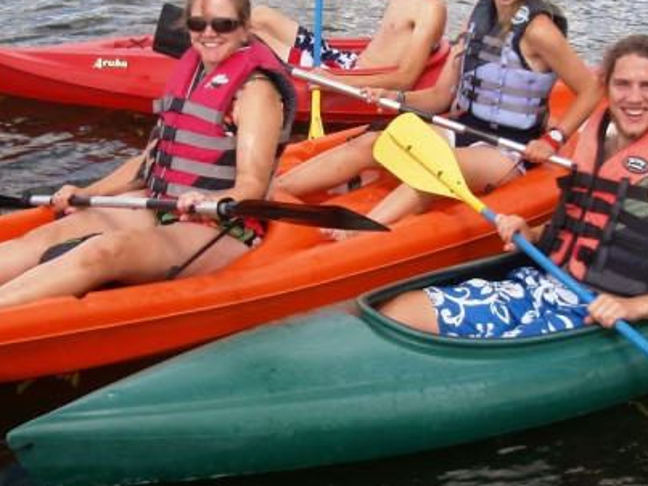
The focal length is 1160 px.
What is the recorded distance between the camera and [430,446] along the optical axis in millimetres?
4278

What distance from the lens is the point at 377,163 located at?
5.54m

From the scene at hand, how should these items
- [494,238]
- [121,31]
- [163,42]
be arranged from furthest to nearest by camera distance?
1. [121,31]
2. [163,42]
3. [494,238]

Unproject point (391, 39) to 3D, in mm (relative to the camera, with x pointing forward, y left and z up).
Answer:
(6595, -386, 1163)

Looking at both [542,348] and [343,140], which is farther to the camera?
[343,140]

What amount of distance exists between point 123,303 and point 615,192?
1883 millimetres

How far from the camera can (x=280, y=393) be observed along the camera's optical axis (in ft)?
13.4

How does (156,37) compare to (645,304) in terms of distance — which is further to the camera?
(156,37)

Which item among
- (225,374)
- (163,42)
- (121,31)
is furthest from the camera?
(121,31)

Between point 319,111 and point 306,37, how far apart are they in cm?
92

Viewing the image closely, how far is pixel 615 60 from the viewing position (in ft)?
13.6

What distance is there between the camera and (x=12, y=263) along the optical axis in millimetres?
4581

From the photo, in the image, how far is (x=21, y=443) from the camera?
386 centimetres

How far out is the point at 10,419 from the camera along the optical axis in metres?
4.50

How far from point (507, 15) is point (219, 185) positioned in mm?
1671

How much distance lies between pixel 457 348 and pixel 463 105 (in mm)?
1700

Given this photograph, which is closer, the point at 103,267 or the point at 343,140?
the point at 103,267

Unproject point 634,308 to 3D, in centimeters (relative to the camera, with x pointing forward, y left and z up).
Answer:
(421, -112, -23)

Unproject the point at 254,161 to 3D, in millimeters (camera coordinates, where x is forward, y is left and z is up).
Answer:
(4552, 272, 320)

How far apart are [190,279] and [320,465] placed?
3.00 ft

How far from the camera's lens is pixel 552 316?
4.41 m

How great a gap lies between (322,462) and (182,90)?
160 centimetres

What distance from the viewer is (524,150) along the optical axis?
5268 mm
